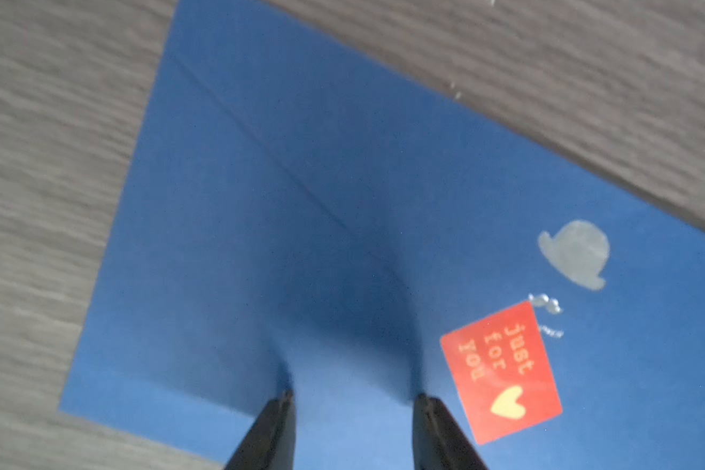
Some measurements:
What's the distance between the gripper's fingertips and the navy envelope at 269,175, in m? Return JSON.
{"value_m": 0.064}
